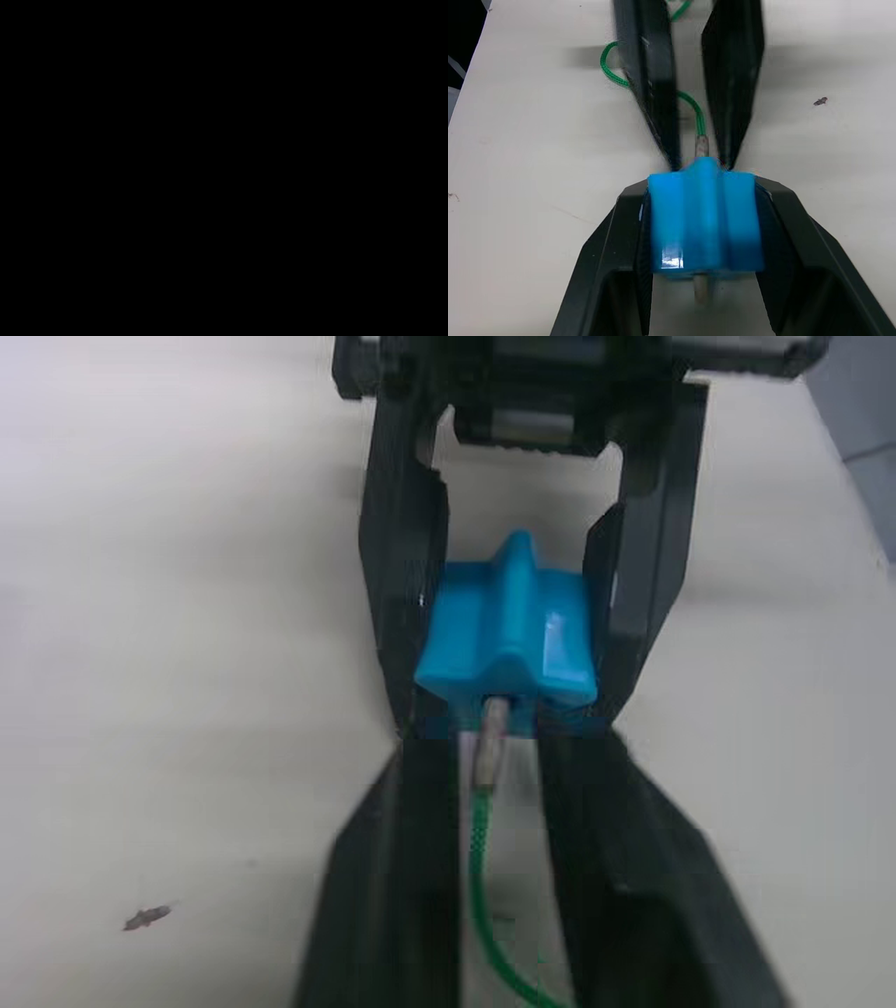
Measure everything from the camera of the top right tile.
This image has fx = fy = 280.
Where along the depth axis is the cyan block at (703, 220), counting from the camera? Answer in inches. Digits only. 2.7
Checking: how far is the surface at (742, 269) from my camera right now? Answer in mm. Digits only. 69
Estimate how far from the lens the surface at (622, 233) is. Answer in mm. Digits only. 65
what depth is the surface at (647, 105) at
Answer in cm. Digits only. 8.2
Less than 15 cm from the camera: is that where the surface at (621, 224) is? Yes
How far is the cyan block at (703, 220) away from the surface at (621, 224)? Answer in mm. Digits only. 20
